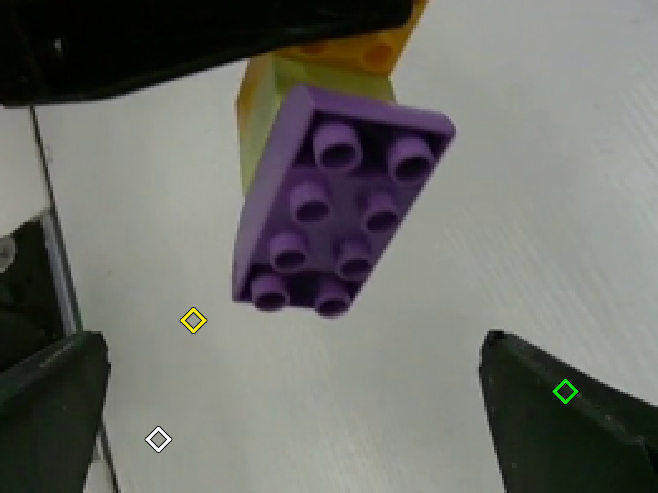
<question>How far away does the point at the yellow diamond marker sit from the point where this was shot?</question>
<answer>Approximately 43.8 centimetres.</answer>
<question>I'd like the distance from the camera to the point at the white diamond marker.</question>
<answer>The depth is 42.7 centimetres.</answer>
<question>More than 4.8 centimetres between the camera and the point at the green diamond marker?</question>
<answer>Yep.</answer>
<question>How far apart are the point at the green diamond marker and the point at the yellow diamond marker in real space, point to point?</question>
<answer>About 35.5 centimetres, straight-line.</answer>
